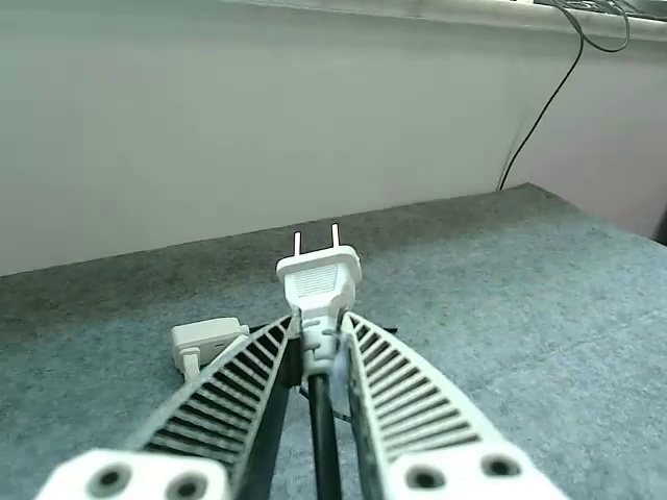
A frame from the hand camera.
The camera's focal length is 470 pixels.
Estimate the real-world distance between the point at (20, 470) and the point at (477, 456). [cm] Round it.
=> 29cm
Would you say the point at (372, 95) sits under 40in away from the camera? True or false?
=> true
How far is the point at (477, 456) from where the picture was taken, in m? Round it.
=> 0.07m
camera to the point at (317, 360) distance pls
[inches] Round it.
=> 5in
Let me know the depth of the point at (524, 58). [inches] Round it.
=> 26in
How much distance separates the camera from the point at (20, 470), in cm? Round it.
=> 26cm
